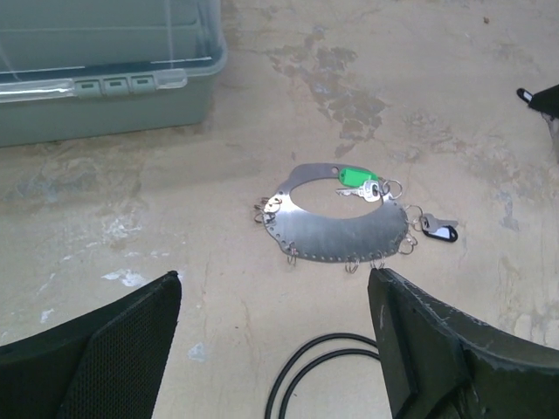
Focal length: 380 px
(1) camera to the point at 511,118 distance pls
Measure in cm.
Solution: It's about 54.4 centimeters away.
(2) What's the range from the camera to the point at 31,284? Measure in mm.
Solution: That's 339 millimeters.
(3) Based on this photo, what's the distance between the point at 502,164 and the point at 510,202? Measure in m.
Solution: Around 0.057 meters.
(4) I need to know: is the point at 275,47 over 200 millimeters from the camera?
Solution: yes
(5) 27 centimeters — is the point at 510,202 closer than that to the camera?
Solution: no
